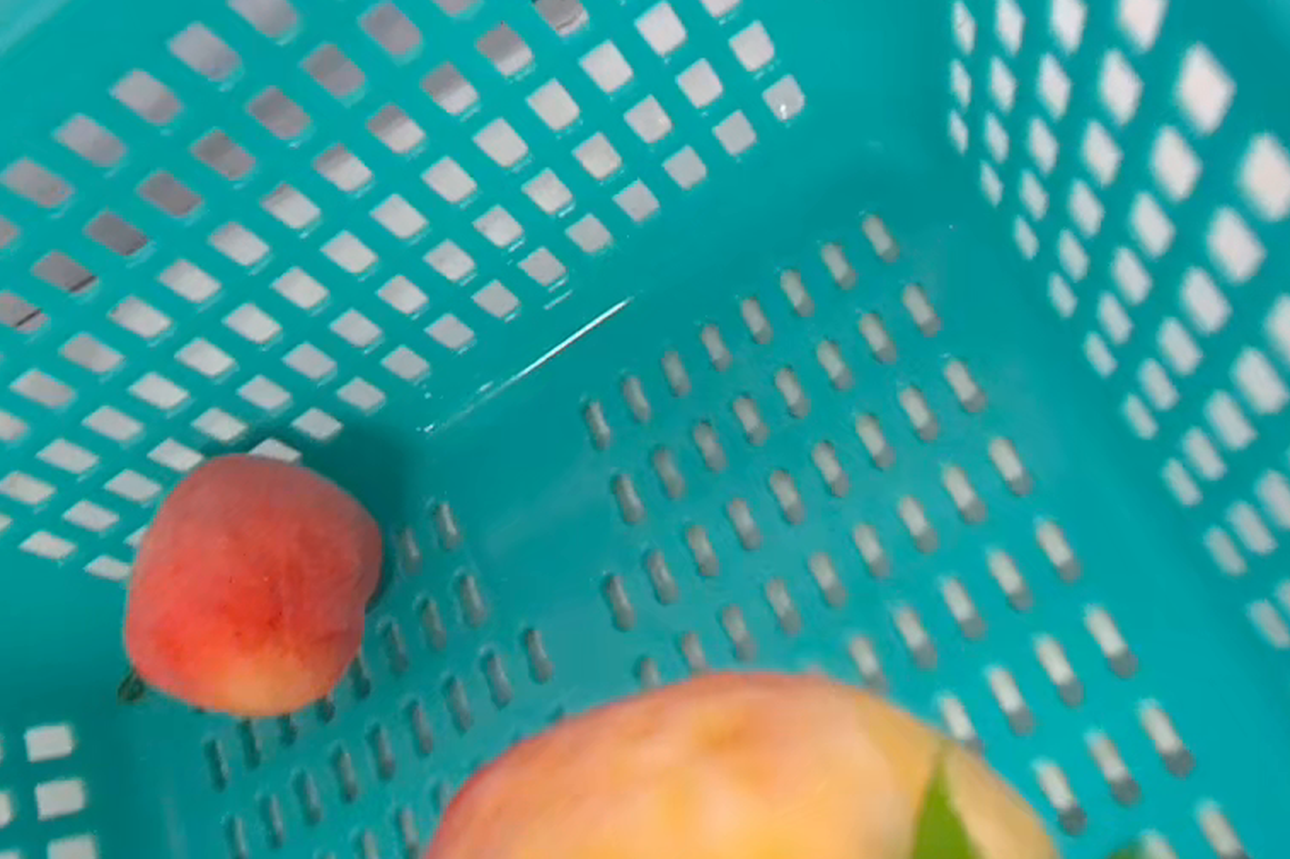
Operator: For an arm entering from the right edge of the camera's view, which of the pink-red fruit at (251, 585) or the yellow-orange leafy fake fruit at (660, 844) is first in line?
Robot: The yellow-orange leafy fake fruit.
Operator: If a grayscale depth render shows close things white and distant things black, which would be whiter, the yellow-orange leafy fake fruit at (660, 844) or the pink-red fruit at (251, 585)?
Robot: The yellow-orange leafy fake fruit.
Operator: Which side of the yellow-orange leafy fake fruit at (660, 844) would I tap, left or right as seen in the image, to move it farther from the pink-red fruit at (251, 585)?
Robot: Left.
Operator: If a robot cleared objects in order of distance from the camera, farthest first, would the yellow-orange leafy fake fruit at (660, 844) be cleared before the pink-red fruit at (251, 585)?
Robot: No.
